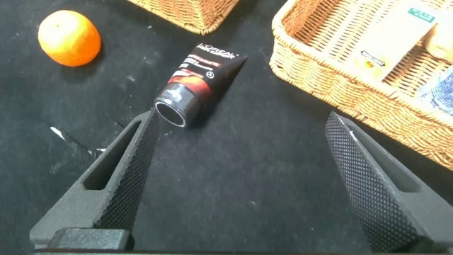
To pick up the tube, how wide is it across, in inches? Reply in plain English.
=> My estimate is 2.1in.
